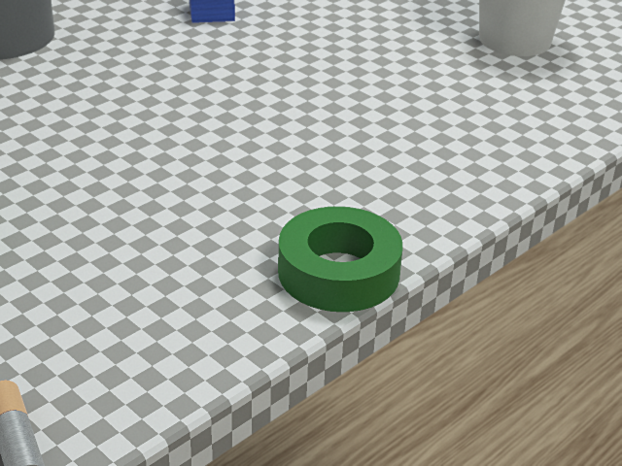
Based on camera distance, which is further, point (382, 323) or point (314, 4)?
point (314, 4)

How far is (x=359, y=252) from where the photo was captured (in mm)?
546

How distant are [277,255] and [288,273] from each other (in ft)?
0.10

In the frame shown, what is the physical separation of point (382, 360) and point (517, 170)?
1126mm

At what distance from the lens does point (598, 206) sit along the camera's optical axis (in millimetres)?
2084

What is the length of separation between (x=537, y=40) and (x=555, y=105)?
0.07 m

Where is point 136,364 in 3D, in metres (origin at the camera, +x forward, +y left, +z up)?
(0.481, 0.077, -0.058)

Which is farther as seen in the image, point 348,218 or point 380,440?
point 380,440

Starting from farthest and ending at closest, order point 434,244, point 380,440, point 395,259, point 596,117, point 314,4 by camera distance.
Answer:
point 380,440, point 314,4, point 596,117, point 434,244, point 395,259

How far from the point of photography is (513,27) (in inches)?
28.26

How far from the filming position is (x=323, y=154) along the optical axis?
2.050 feet

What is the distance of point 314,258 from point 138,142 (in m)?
0.17

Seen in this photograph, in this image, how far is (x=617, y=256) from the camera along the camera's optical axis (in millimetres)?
1957

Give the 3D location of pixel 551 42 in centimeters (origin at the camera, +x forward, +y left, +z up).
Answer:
(74.1, -16.3, 12.9)

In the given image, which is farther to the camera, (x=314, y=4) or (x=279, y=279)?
(x=314, y=4)

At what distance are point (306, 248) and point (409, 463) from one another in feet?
3.56

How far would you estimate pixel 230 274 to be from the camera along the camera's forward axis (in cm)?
53.4

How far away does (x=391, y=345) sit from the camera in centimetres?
174.9

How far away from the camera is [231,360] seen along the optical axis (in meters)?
0.48

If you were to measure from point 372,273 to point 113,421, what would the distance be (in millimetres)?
137

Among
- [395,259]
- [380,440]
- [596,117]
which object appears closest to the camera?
[395,259]

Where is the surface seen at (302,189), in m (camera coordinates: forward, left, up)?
(0.595, 0.004, 0.024)

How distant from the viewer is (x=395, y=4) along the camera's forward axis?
793mm
